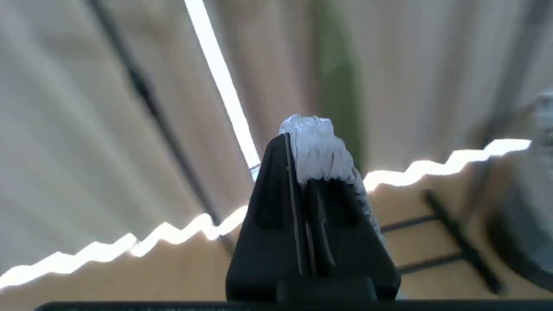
the spot at (x=410, y=83) distance from lens - 90.1 centimeters
distance from camera to the spot at (x=168, y=42) - 73.0 centimeters
range offset the spot at (x=219, y=296) behind the spot at (x=519, y=242) - 22.5 centimeters
